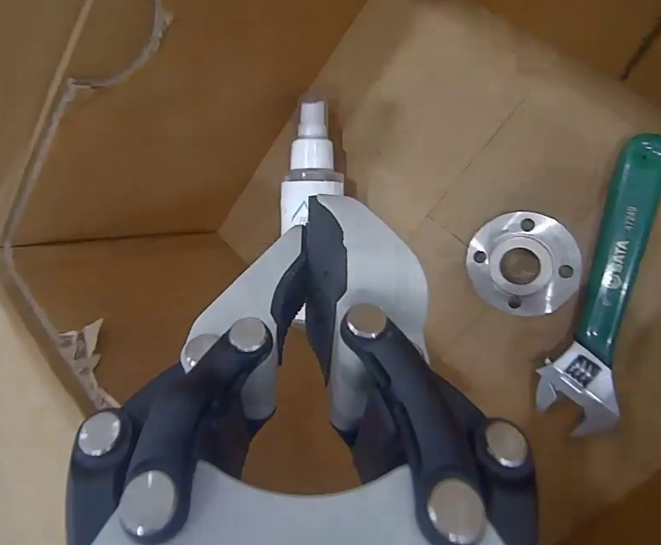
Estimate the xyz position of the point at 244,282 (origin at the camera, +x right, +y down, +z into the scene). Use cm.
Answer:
(-2.3, 0.2, 10.6)

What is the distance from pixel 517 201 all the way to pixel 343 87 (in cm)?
12.9

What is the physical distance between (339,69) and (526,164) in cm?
12.9

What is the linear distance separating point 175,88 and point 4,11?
2.89 inches

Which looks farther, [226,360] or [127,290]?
[127,290]

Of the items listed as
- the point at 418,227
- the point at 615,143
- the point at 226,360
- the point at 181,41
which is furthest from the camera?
the point at 418,227

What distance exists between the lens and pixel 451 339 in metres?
0.249

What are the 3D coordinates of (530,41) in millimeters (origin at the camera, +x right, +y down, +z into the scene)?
(108, -125, 207)

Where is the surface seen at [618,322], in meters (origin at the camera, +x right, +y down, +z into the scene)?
(0.142, 0.025, 0.204)

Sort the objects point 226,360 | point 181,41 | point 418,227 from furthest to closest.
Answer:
point 418,227 → point 181,41 → point 226,360

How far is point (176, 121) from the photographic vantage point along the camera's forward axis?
0.640 feet

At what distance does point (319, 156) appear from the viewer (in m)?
0.223

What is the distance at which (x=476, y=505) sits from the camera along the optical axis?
0.060 metres

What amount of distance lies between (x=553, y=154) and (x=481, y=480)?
195 mm

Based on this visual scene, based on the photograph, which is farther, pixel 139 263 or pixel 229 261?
pixel 229 261

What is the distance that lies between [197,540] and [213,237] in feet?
0.850

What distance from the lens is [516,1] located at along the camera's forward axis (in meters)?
0.177

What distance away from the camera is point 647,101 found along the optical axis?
7.49 inches

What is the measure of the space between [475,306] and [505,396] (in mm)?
53

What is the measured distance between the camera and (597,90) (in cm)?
19.8

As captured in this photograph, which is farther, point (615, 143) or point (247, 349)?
point (615, 143)

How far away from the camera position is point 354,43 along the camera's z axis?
24.5cm

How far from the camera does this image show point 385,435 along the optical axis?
0.269 ft
